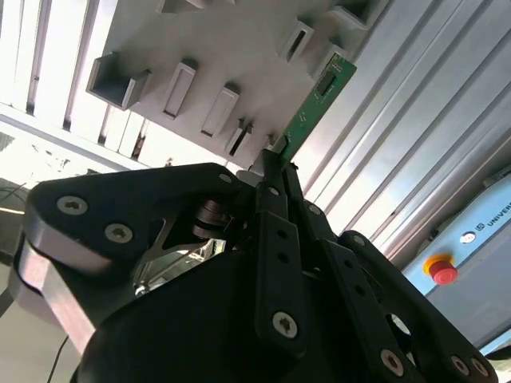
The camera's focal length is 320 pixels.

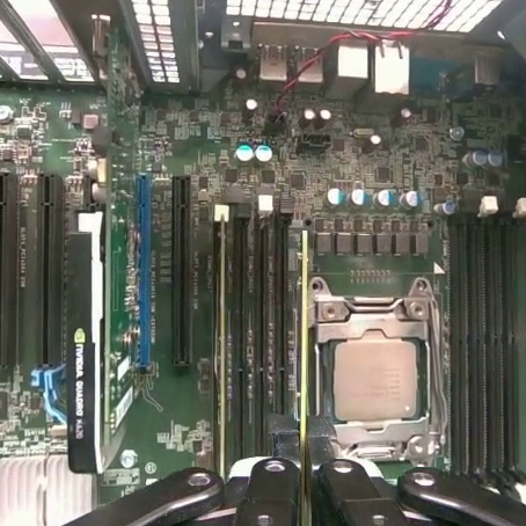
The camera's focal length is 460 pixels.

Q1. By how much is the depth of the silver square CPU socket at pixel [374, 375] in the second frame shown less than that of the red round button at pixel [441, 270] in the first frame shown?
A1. 139 millimeters.

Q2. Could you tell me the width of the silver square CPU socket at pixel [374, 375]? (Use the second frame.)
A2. 43 millimeters.

